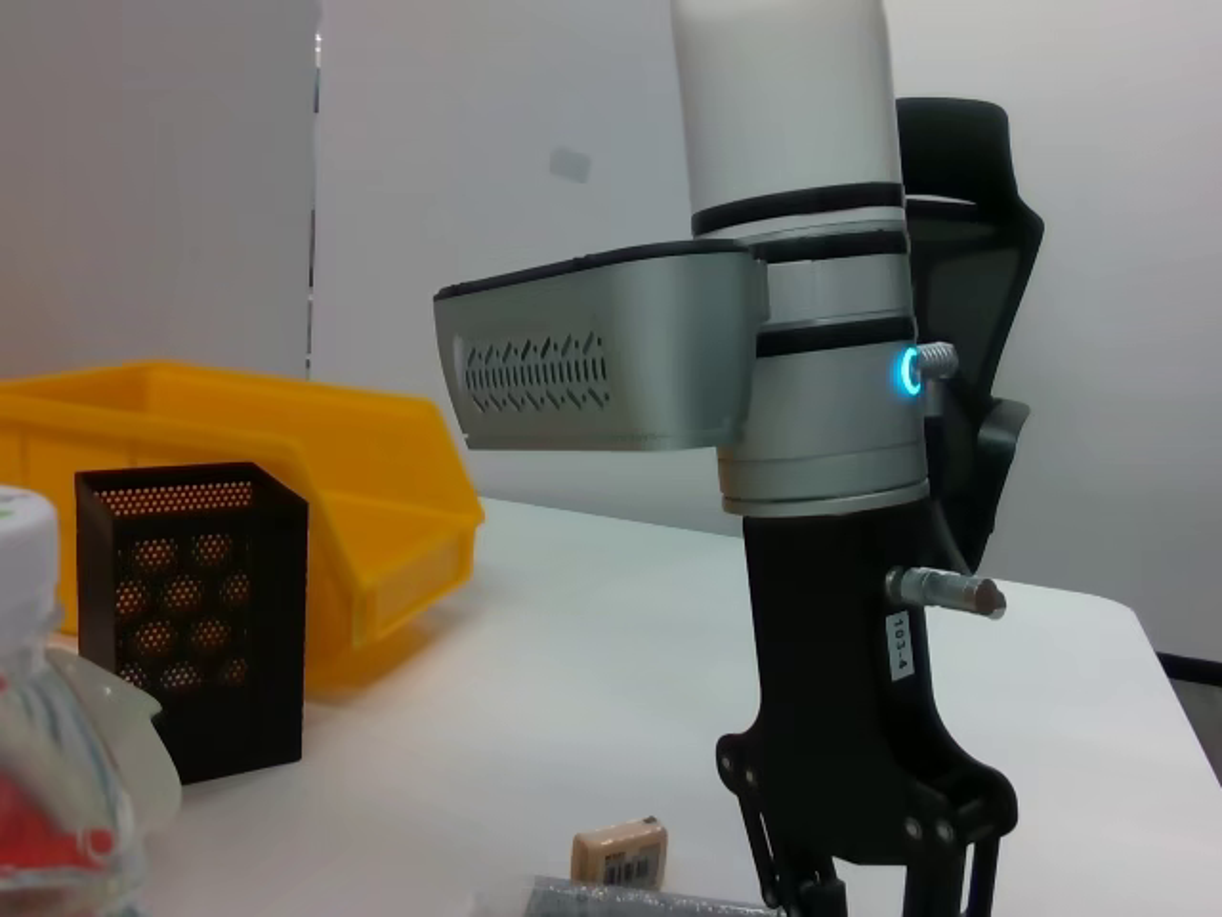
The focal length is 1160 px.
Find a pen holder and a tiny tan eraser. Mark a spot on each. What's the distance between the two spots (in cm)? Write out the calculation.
Pen holder: pixel (188, 553), depth ≈ 42.7 cm
Tiny tan eraser: pixel (625, 854), depth ≈ 38.7 cm
Gap in the image plane ≈ 18.6 cm
Depth gap = 42.7 - 38.7 = 4.0 cm
Total distance = √(gap in the image plane² + depth gap²) = √(18.6² + 4.0²) = 19.0 cm
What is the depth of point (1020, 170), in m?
2.42
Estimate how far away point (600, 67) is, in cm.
84.9
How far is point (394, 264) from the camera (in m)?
0.90
